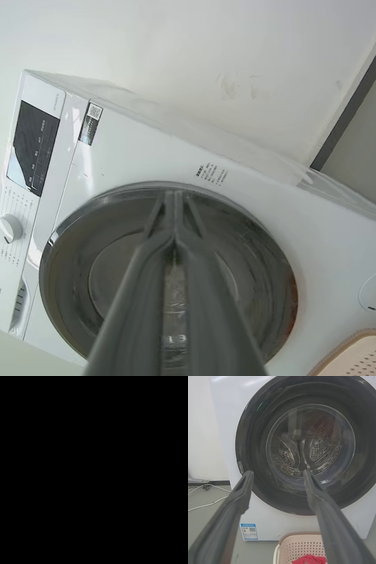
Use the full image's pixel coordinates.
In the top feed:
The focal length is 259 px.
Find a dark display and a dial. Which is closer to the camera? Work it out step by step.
Dark display: at (35, 149), depth ≈ 45.9 cm
Dial: at (9, 228), depth ≈ 50.6 cm
Depths: 45.9 < 50.6
Closer: dark display
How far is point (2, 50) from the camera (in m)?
1.013
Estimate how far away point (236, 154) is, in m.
0.493
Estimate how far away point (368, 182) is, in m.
0.756
